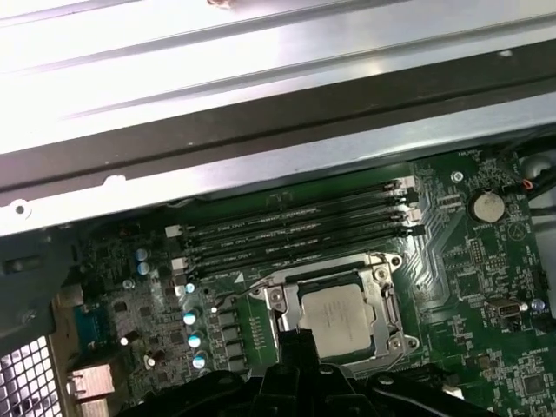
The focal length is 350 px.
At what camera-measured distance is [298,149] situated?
0.258ft

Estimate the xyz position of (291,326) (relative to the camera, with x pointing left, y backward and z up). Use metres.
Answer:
(-0.010, -0.220, -0.073)

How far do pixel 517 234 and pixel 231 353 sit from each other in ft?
0.670

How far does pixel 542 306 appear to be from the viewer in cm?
22.5

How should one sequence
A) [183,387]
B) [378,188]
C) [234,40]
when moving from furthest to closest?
[234,40] > [378,188] > [183,387]

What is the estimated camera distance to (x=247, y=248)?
226 mm

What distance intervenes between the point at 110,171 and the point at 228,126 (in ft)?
0.095

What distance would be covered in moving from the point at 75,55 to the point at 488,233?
1.045 ft

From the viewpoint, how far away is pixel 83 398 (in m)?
0.199

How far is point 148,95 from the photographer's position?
0.833 ft

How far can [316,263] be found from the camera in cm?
22.6

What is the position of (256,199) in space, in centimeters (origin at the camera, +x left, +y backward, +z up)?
(1.3, -22.7, 0.8)

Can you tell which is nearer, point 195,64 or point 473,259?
point 473,259

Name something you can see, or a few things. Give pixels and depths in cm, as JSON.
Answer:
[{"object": "cpu", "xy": [340, 318], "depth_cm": 21.9}]

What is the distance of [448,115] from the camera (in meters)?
0.078

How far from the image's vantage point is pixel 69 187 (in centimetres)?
7.9

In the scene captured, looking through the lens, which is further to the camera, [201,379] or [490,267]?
[490,267]

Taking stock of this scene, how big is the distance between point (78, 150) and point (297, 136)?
0.050 meters
